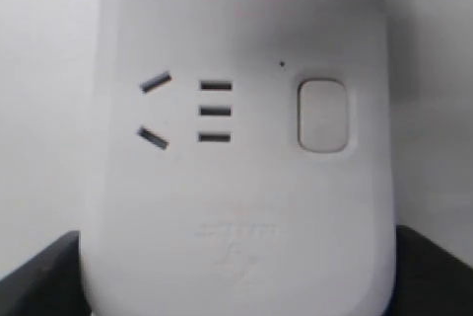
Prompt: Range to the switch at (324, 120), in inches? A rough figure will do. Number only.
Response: 4

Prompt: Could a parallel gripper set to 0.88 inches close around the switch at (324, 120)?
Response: yes

